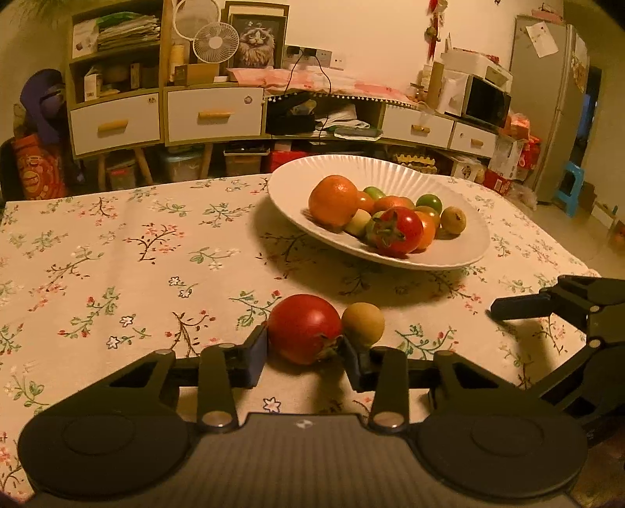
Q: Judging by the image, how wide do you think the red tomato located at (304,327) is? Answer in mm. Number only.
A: 36
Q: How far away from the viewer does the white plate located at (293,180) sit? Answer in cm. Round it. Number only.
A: 28
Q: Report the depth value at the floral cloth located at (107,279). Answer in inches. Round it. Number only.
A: 7
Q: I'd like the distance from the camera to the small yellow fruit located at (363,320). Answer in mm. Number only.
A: 158
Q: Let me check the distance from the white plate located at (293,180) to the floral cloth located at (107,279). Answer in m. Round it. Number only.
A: 0.19
